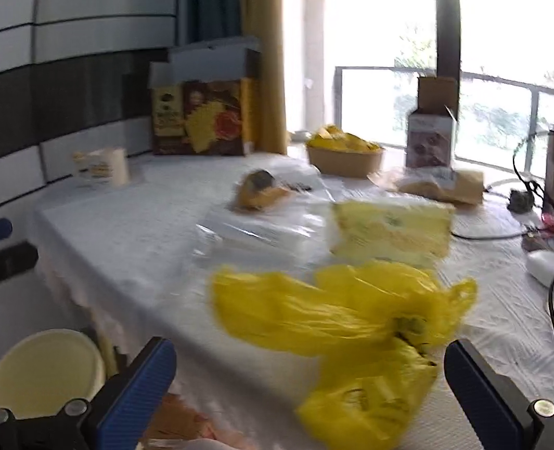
Prompt: Compare the depth of the spot at (403, 135) and the spot at (256, 396). Which is farther? Answer in JSON.
Response: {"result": "spot at (403, 135)"}

Prompt: Next, the distance between the spot at (316, 372) and the spot at (142, 207). (Unit: meters) Answer in JSON.
Response: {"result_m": 0.449}

Prompt: is the spot at (316, 372) behind the spot at (344, 429) depth-wise
Answer in JSON.
Response: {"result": true}

Prompt: Need depth of the spot at (142, 207) from the camera. (Unit: meters) Answer in JSON.
Response: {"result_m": 0.532}

Prompt: From where this photo was taken, how far away is the spot at (273, 218)? (Unit: meters) Answer in JSON.
Response: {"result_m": 0.392}

Prompt: Determine the distance from the spot at (256, 396) to the spot at (273, 218). (Unit: meters) Answer in JSON.
Response: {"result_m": 0.238}

Prompt: What's the z-distance of the spot at (372, 148) from the camera? (Unit: meters) Answer in JSON.
Response: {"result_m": 0.645}

Prompt: So how far is the spot at (372, 148) from the spot at (403, 135)? (Unit: meters) Answer in JSON.
Response: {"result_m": 1.900}

